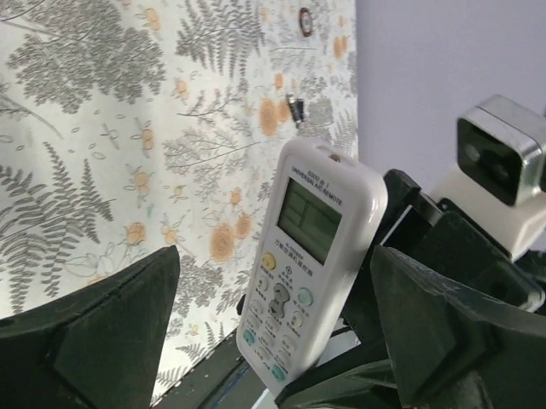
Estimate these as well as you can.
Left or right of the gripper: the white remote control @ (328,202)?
right

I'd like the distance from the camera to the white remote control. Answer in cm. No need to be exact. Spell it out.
fourteen centimetres

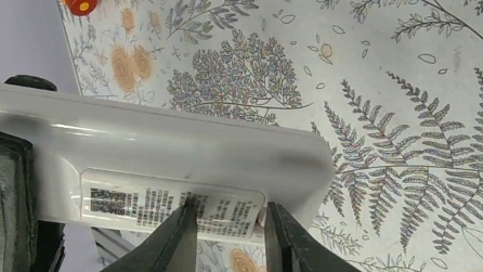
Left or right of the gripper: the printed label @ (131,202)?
left

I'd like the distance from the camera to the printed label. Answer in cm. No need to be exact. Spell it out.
fifteen centimetres

